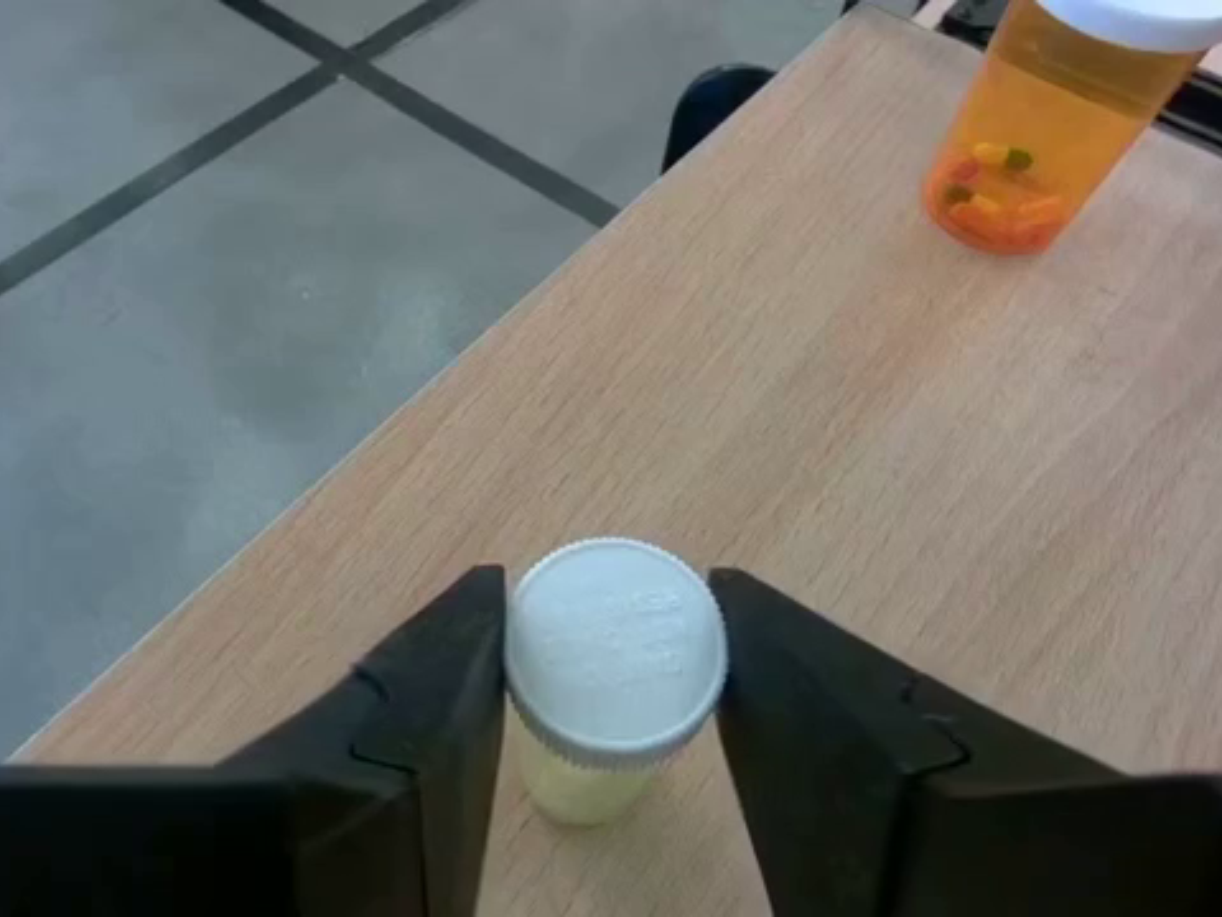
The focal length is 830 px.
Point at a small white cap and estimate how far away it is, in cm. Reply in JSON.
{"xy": [617, 638], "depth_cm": 9.2}
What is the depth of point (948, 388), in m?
0.18
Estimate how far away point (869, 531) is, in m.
0.16
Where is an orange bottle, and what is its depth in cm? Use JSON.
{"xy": [1090, 59], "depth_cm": 17.4}
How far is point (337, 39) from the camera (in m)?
1.85
